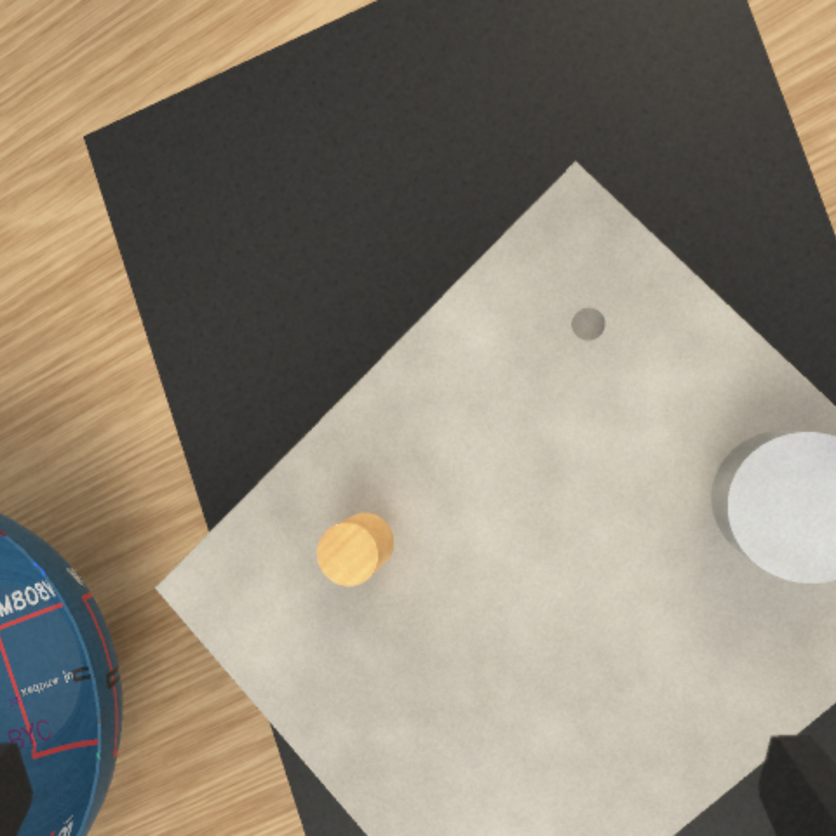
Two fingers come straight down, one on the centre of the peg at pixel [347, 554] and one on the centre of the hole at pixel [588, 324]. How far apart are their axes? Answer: 10.5 centimetres
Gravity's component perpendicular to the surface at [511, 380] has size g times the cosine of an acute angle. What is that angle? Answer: 0°
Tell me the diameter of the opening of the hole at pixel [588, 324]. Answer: 1.1 centimetres
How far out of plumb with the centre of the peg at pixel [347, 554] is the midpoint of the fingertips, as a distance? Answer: 4.1 centimetres
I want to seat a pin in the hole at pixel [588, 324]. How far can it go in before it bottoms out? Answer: 0.4 centimetres
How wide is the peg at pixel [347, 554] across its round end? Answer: 2.0 centimetres
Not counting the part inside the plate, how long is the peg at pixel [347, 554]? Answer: 2.3 centimetres
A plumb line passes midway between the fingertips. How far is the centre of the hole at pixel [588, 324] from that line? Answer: 8.5 centimetres
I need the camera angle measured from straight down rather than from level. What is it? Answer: 10°
